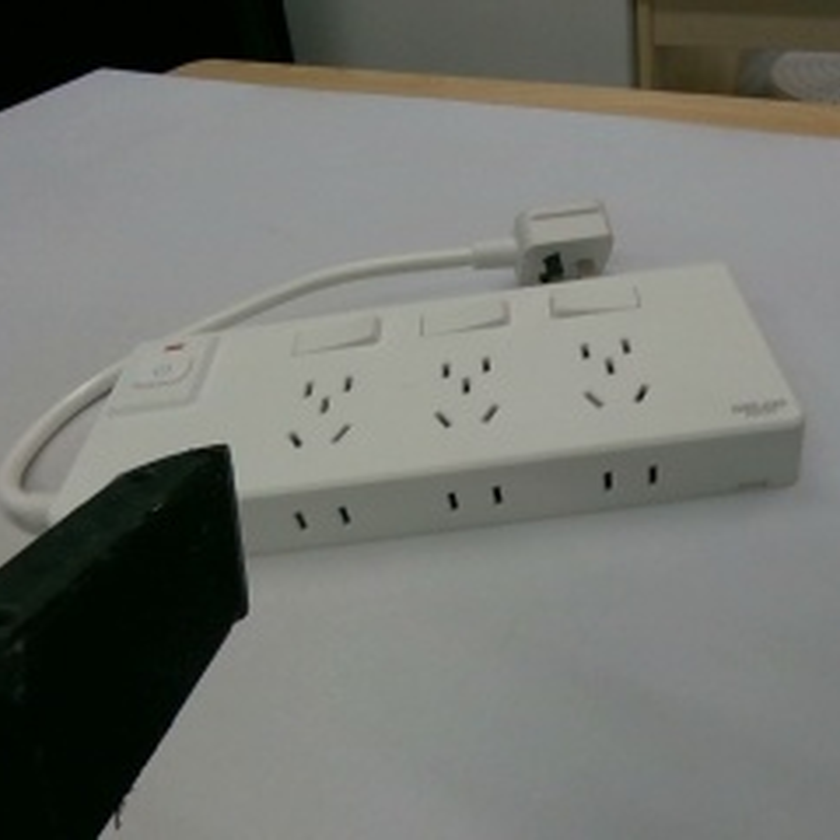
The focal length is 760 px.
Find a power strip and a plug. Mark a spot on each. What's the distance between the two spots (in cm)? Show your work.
Power strip: pixel (586, 393), depth ≈ 22.3 cm
Plug: pixel (561, 236), depth ≈ 28.1 cm
Offset across the image ≈ 6.0 cm
Depth offset = 28.1 - 22.3 = 5.8 cm
Total distance = √(offset across the image² + depth offset²) = √(6.0² + 5.8²) = 8.3 cm
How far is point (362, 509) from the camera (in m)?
0.213
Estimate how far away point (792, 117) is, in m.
0.461
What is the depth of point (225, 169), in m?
0.450
